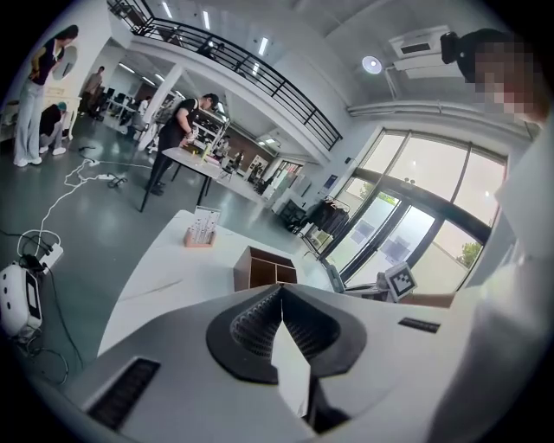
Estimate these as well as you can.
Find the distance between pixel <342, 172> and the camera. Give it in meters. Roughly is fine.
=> 3.4 m
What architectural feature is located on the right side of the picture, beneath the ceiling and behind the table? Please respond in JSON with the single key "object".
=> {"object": "glazed doors with large windows"}
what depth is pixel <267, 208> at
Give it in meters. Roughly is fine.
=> 4.6 m
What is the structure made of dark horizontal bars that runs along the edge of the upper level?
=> It is a railing.
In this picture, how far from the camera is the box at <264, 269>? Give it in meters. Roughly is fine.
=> 0.4 m
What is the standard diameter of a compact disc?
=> A standard compact disc is 12 centimetres in diameter.
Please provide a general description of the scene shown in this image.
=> The image is a wide-angle view of a spacious, high-ceilinged indoor workspace with a railed upper level and large glazed doors. Several people are standing or working around the room, and tables and cables are visible. A pale table with a few small items on it lies in the foreground, beyond the dark gripper.
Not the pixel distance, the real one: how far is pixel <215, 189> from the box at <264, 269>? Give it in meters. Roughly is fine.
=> 3.4 m
